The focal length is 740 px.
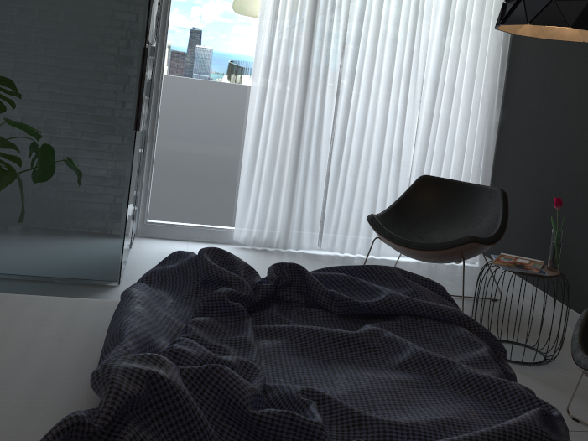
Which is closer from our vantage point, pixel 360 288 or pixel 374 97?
pixel 360 288

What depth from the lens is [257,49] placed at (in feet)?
16.4

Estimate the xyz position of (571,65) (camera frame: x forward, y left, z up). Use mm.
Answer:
(4371, -1695, 939)

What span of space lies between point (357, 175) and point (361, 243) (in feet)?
1.68

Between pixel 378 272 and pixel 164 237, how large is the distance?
318cm

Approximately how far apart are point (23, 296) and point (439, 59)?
3661 mm

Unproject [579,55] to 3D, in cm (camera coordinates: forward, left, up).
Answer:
(429, -171, 98)

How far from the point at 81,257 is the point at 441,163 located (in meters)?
2.62

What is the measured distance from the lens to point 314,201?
526cm

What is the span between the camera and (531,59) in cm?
491

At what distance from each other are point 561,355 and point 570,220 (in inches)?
36.4

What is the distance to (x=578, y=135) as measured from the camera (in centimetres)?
425

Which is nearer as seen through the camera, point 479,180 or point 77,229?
point 77,229

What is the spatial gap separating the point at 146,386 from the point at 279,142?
4.02 metres

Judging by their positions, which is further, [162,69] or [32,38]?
[162,69]

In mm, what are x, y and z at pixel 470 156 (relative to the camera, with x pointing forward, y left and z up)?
(5369, -1295, 469)

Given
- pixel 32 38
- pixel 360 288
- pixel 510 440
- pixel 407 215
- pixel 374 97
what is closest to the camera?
pixel 510 440

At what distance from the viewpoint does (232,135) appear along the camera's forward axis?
5225mm

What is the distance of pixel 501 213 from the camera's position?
14.7 feet

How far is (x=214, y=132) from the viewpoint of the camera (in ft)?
17.1

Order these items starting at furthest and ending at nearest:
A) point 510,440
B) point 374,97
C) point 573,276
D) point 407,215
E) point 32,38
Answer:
point 374,97 > point 407,215 > point 573,276 > point 32,38 > point 510,440

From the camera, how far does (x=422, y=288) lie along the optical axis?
2.21 meters

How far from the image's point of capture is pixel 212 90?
5144 mm
